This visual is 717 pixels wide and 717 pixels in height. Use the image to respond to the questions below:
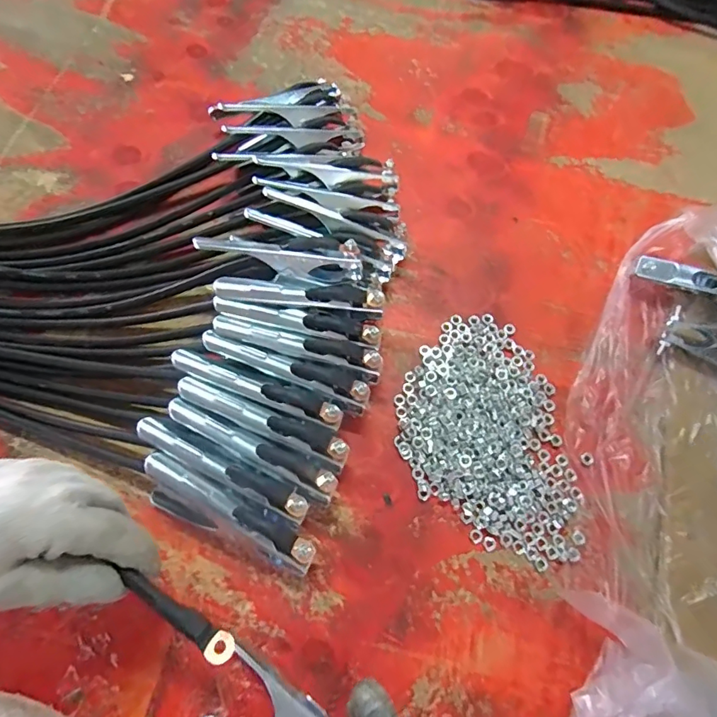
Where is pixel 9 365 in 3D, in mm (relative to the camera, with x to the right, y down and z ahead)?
(-305, 6, 409)

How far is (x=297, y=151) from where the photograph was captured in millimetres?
463

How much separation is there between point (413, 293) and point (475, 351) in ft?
0.265

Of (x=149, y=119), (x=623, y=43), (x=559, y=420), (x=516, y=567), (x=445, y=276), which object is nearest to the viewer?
(x=516, y=567)

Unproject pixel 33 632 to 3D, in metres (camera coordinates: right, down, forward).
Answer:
(-0.240, 0.202, 0.346)

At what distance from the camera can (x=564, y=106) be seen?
53.4cm

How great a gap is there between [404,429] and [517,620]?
16.8 centimetres

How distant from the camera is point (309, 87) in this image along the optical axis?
1.653ft

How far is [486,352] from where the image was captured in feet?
1.381

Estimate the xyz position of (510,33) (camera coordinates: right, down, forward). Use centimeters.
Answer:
(18.4, -39.5, 57.0)

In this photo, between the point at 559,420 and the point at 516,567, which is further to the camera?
the point at 559,420

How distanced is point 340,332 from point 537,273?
0.212 metres

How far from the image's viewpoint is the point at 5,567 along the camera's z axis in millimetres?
250

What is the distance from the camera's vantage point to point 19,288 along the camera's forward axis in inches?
17.16

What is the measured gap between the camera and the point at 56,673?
0.337m

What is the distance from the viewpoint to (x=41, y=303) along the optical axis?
0.431m

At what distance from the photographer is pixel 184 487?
33.7cm

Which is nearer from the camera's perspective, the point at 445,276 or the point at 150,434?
the point at 150,434

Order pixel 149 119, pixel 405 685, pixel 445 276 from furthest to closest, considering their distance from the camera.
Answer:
pixel 149 119 → pixel 445 276 → pixel 405 685

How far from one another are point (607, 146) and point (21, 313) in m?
0.619

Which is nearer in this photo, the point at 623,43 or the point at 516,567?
the point at 516,567

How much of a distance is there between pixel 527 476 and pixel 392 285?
20.8 cm

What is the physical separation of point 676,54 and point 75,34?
2.372ft
